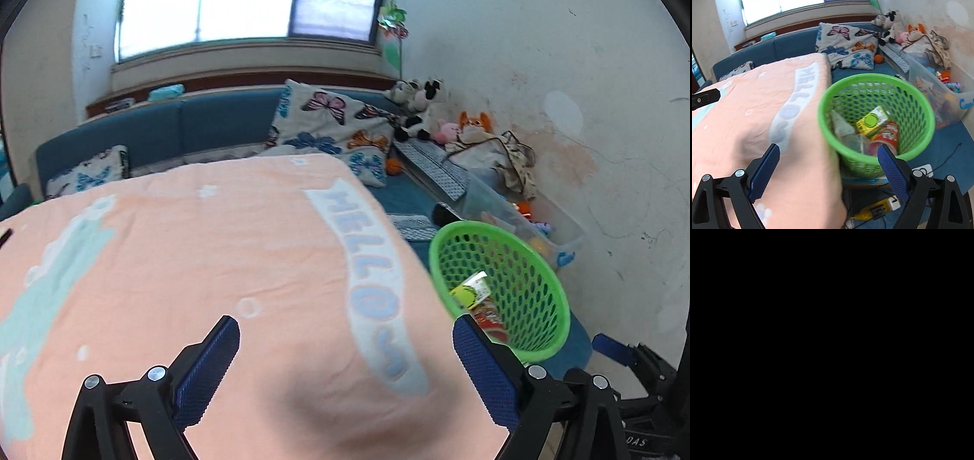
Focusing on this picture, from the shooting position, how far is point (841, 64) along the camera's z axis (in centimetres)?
109.2

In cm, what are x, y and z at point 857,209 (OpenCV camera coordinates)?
(8.8, 33.7, 38.3)

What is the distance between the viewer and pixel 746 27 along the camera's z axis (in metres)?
1.498

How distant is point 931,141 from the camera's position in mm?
497

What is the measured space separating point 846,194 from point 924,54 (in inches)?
34.84

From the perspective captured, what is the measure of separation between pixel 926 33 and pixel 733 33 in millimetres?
2278

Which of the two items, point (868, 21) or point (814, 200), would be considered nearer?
point (814, 200)

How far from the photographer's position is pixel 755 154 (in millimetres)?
236

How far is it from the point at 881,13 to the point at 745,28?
2.052m

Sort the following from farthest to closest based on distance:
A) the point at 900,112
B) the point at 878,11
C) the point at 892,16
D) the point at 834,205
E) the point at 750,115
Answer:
the point at 878,11, the point at 892,16, the point at 900,112, the point at 750,115, the point at 834,205

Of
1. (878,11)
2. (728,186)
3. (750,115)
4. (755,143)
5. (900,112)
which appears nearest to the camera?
(728,186)

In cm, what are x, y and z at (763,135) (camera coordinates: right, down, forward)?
(-15.7, 4.9, 27.4)

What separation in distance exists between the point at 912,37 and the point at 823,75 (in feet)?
2.744

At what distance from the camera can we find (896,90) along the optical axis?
0.353 meters

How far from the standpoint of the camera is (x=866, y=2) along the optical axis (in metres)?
1.415

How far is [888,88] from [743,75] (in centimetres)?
69.5

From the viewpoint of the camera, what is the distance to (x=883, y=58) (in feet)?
3.636

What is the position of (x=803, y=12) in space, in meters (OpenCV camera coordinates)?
(-0.410, -1.481, 1.488)

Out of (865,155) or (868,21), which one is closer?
(865,155)

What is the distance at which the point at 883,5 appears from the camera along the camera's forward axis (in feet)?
3.637

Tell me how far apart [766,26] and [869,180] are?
2261mm

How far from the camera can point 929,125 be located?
0.225 metres

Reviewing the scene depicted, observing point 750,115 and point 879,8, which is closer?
point 750,115
